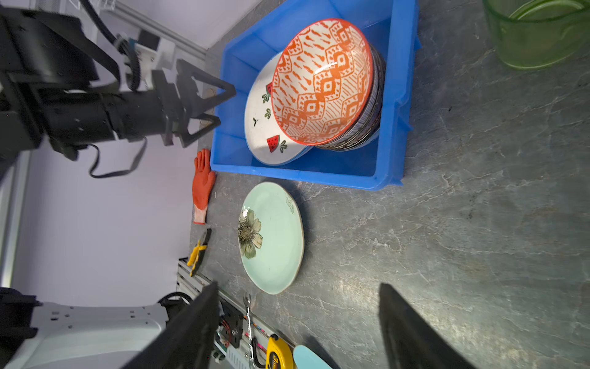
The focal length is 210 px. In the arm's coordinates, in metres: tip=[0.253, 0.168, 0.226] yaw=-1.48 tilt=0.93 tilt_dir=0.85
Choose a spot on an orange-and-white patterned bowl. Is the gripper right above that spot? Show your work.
Orange-and-white patterned bowl: at (322, 80)
Where the gripper would land: (415, 242)
Offset right in the image ~ -0.066 m
Offset up in the image ~ 0.184 m
Image right, in the arm's axes = (cos(yaw), sin(yaw)) = (cos(-1.48), sin(-1.48)) = (0.091, -0.996)
Image up, in the arm's axes = (-sin(yaw), cos(yaw)) = (0.996, 0.091)
Move = offset right * image right + offset up * image up = -0.066 * (0.091, -0.996) + 0.184 * (0.996, 0.091) = (0.177, 0.082) m
Goal = tip + move = (0.253, 0.168) + (0.177, 0.082) = (0.430, 0.250) m
Distance to move = sqrt(0.177**2 + 0.082**2) = 0.195 m
Lined up (within 0.02 m)? 0.195 >= 0.02, so no
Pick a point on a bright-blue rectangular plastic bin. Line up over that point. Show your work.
Bright-blue rectangular plastic bin: at (379, 160)
Where the gripper would land: (415, 242)
Offset right in the image ~ -0.001 m
Offset up in the image ~ 0.078 m
Image right, in the arm's axes = (cos(yaw), sin(yaw)) = (cos(-1.48), sin(-1.48)) = (0.091, -0.996)
Image up, in the arm's axes = (-sin(yaw), cos(yaw)) = (0.996, 0.091)
Move = offset right * image right + offset up * image up = -0.001 * (0.091, -0.996) + 0.078 * (0.996, 0.091) = (0.078, 0.008) m
Goal = tip + move = (0.253, 0.168) + (0.078, 0.008) = (0.331, 0.176) m
Distance to move = sqrt(0.078**2 + 0.008**2) = 0.078 m
Lined up to begin with (within 0.02 m)? 0.078 >= 0.02, so no
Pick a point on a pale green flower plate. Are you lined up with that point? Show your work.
Pale green flower plate: at (269, 222)
Where the gripper would land: (415, 242)
Offset right in the image ~ -0.268 m
Offset up in the image ~ 0.014 m
Image right, in the arm's axes = (cos(yaw), sin(yaw)) = (cos(-1.48), sin(-1.48)) = (0.091, -0.996)
Image up, in the arm's axes = (-sin(yaw), cos(yaw)) = (0.996, 0.091)
Move = offset right * image right + offset up * image up = -0.268 * (0.091, -0.996) + 0.014 * (0.996, 0.091) = (-0.010, 0.268) m
Goal = tip + move = (0.253, 0.168) + (-0.010, 0.268) = (0.243, 0.436) m
Distance to move = sqrt((-0.010)**2 + 0.268**2) = 0.268 m
Lined up (within 0.02 m)? 0.268 >= 0.02, so no
